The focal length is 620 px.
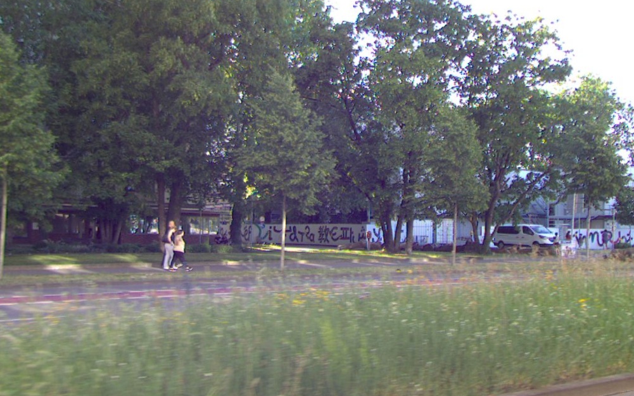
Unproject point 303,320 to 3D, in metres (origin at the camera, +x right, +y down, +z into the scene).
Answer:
(-0.11, 0.94, 4.95)

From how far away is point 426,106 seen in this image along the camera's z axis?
122ft

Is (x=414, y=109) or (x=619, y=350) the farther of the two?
(x=414, y=109)

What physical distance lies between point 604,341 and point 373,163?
30554 millimetres

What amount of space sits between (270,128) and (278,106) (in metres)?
0.84

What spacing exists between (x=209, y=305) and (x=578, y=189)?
2767 centimetres

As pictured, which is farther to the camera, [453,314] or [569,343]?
[453,314]

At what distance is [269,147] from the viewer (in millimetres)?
24024

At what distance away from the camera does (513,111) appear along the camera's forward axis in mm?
34919

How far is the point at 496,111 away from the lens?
34.0 metres

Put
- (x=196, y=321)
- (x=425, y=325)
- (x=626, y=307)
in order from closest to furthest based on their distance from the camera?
1. (x=425, y=325)
2. (x=196, y=321)
3. (x=626, y=307)

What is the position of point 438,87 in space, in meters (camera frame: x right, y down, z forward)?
(6.20, -5.44, 32.32)

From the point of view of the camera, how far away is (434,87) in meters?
32.9

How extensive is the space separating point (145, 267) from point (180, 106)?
26.0ft

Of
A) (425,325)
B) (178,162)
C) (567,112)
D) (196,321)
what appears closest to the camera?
(425,325)

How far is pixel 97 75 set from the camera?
83.2 ft

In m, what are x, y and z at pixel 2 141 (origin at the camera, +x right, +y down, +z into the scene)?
(-9.43, -1.61, 18.42)

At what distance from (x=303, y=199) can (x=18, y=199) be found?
10695 millimetres

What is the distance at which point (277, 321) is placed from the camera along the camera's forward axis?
554 centimetres

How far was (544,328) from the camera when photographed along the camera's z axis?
5.82 m

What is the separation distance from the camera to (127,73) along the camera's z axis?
2564 cm

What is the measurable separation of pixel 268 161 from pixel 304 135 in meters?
1.73

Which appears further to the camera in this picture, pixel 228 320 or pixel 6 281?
pixel 6 281
